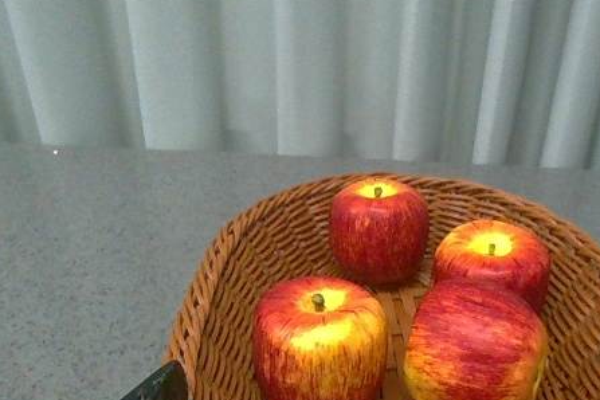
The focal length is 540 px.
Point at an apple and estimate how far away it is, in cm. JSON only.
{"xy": [478, 342], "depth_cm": 23.7}
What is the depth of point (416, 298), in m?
0.37
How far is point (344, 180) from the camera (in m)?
0.41
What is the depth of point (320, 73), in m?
0.61
